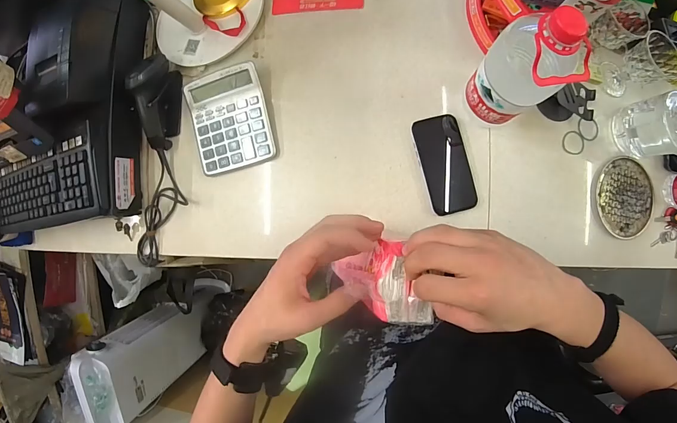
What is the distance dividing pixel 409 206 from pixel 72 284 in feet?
3.643

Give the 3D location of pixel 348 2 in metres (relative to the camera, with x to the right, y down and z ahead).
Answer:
(0.016, -0.366, 0.569)

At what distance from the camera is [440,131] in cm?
55.8

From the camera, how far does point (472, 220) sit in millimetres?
565

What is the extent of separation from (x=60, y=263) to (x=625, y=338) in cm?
132.5

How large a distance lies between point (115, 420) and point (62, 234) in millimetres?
499

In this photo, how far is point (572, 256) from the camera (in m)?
0.546

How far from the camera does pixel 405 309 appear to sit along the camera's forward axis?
0.315m

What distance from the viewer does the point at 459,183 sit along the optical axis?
559mm

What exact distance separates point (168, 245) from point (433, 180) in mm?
479

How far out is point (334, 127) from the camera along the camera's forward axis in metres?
0.580

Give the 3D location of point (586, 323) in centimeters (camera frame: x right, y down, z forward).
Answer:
(21.2, 9.1, 25.3)

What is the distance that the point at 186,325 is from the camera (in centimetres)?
116.2

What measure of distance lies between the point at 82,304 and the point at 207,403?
0.997 metres

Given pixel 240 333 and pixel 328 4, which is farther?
pixel 328 4

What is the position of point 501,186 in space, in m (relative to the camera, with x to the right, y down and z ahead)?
(0.264, -0.045, 0.561)

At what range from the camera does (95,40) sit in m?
0.471

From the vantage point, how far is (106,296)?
1051 mm

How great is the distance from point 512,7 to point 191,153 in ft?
1.835

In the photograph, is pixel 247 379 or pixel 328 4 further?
pixel 328 4
